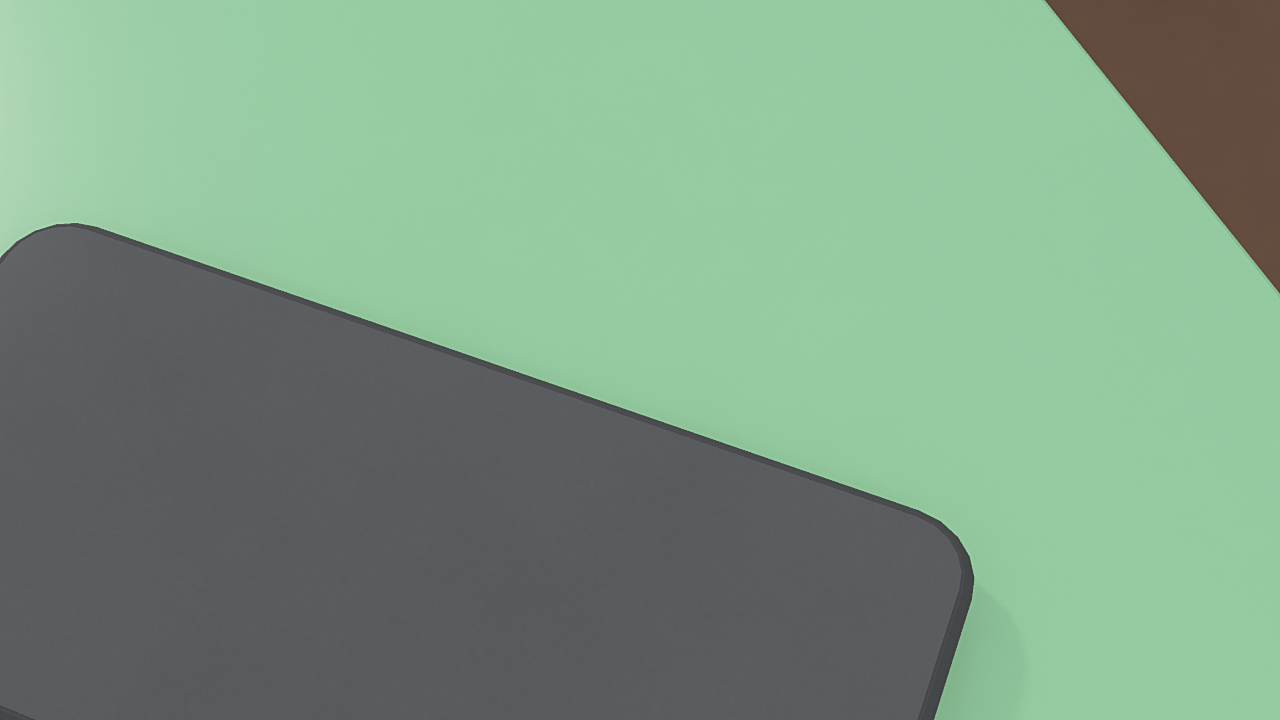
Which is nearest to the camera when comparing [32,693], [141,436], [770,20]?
[32,693]

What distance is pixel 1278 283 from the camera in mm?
1283

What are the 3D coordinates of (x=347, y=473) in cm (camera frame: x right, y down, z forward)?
(-4.0, 1.5, 22.2)

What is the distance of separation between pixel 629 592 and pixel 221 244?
0.090m

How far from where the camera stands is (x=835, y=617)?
211mm

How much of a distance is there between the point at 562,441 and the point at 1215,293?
0.341 ft

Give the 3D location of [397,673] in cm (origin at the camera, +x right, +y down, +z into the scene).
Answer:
(-3.1, 4.0, 20.6)

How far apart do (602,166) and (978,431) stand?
74 mm

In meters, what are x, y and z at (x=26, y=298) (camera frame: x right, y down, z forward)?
(-0.089, -0.009, 0.238)

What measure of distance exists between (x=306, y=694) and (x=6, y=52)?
135 millimetres

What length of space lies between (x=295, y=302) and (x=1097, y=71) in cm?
13.8

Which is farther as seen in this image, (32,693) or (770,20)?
(770,20)

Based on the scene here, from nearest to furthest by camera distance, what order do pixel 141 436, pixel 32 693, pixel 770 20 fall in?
pixel 32 693
pixel 141 436
pixel 770 20

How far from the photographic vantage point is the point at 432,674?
206 mm

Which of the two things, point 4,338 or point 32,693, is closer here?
point 32,693

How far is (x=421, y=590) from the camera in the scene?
8.37 inches

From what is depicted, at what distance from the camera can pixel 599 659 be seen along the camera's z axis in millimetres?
208

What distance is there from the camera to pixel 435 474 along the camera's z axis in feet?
0.729

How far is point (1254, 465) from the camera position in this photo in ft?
0.765

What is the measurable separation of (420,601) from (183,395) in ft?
0.156

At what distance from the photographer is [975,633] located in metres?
0.219

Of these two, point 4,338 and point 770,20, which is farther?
point 770,20

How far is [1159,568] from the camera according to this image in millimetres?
224
